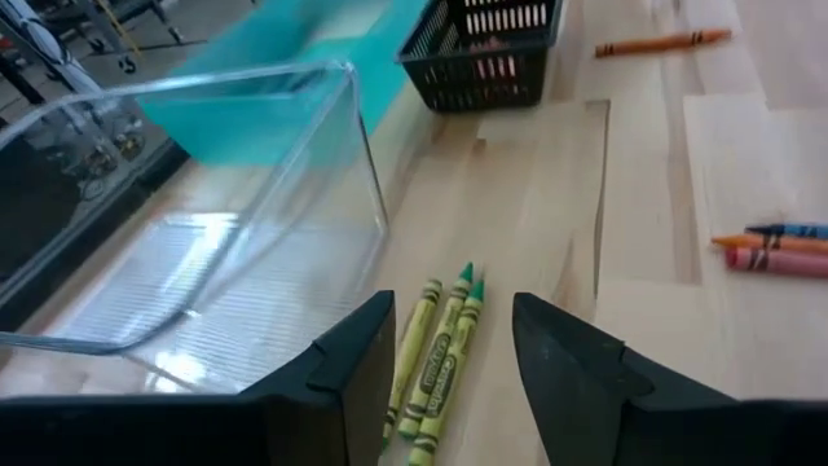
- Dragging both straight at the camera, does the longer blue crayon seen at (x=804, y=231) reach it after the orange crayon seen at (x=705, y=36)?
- no
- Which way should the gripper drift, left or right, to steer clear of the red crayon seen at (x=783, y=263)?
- left
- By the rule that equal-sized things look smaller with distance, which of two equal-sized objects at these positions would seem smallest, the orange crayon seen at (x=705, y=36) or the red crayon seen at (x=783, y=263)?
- the orange crayon
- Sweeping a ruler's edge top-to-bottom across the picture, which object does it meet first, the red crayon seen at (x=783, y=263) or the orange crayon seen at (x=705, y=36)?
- the orange crayon
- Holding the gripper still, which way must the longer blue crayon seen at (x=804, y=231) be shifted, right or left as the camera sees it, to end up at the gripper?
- left
